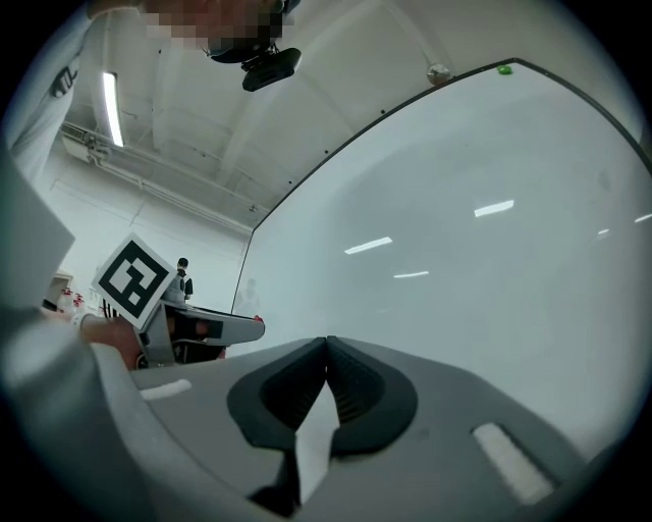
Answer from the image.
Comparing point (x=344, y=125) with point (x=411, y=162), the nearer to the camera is point (x=411, y=162).
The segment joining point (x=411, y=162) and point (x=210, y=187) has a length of 3.55 m.
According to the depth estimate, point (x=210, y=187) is 2.45 m from the camera.
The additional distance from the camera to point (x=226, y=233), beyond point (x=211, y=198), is 0.42 m.
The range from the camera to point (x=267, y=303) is 0.39 m.
